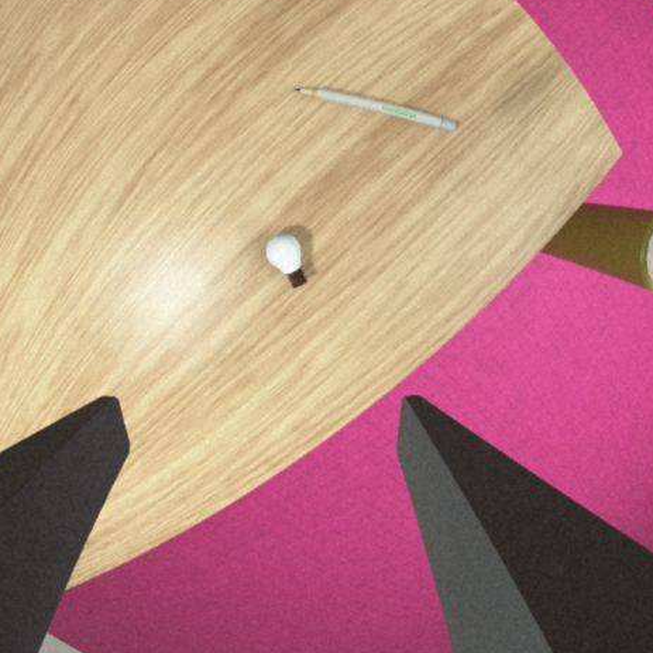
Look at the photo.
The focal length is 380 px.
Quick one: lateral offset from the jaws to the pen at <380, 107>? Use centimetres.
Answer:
Roughly 7.3 centimetres right.
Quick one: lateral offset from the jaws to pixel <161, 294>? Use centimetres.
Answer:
Roughly 10.9 centimetres left.
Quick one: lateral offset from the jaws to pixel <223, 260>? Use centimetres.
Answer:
Roughly 5.1 centimetres left.
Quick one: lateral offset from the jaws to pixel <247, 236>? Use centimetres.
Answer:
Roughly 3.1 centimetres left.
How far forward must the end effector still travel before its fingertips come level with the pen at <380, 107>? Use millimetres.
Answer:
Still 223 millimetres.
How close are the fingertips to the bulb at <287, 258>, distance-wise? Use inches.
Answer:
About 8.2 inches straight-line.
